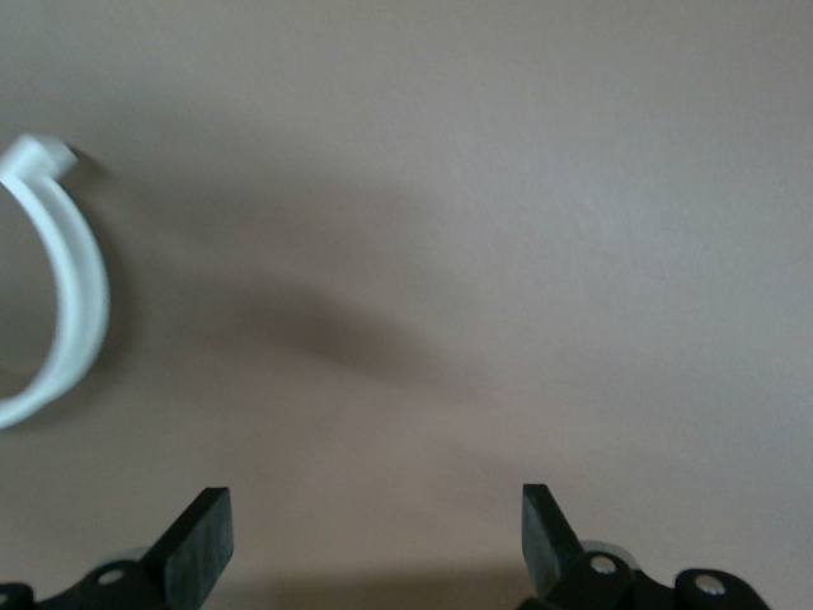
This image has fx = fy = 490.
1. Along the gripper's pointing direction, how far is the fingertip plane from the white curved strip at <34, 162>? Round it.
~7 centimeters
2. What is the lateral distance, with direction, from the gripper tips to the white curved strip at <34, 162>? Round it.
left: 16 centimeters
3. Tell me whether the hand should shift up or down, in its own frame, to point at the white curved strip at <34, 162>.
up
